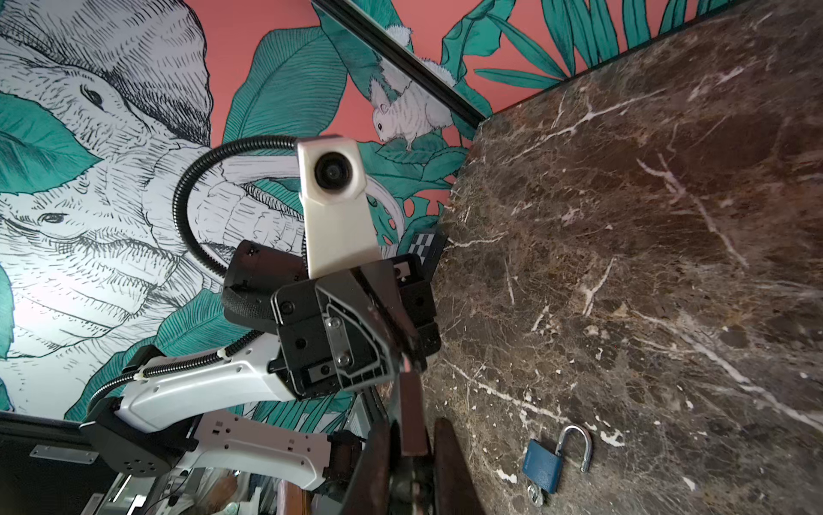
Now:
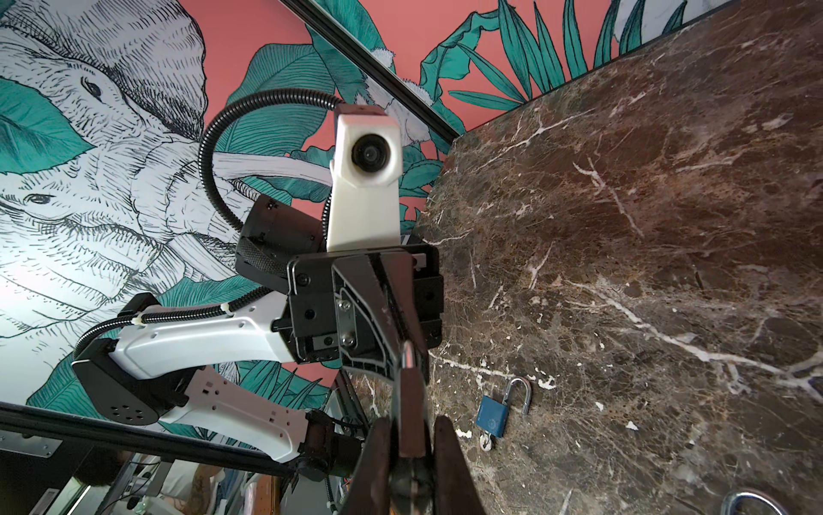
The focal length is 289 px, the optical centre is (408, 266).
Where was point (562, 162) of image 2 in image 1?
[621, 158]
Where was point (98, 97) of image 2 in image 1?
[99, 105]
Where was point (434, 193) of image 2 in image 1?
[459, 186]
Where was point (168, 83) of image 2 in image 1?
[170, 84]
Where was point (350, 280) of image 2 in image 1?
moved
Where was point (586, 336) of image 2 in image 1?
[666, 388]
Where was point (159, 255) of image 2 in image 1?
[176, 268]
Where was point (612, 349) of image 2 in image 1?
[705, 412]
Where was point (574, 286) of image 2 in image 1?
[645, 319]
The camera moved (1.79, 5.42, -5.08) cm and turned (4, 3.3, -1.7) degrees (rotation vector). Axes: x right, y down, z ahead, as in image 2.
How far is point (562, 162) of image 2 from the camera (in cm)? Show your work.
Same point in image 1: (621, 158)
Lens distortion: small
Without the rotation = (621, 158) rotated by (-4, -3.3, 1.7) degrees = (595, 190)
Parallax in x = 595 − 562 = 33 px
Pixels from centre = 595 − 408 = 187 px
Depth = (focal length × move right − pixels from centre × move ahead) / parallax = (289 × 1.79 − 187 × (-5.08)) / 33 = (517.31 − (-949.96)) / 33 = 1467.27 / 33 = 44.5 cm
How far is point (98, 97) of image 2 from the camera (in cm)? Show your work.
Same point in image 1: (99, 105)
Lens distortion: small, but non-square pixels can throw off triangulation
Depth ≈ 57.4 cm
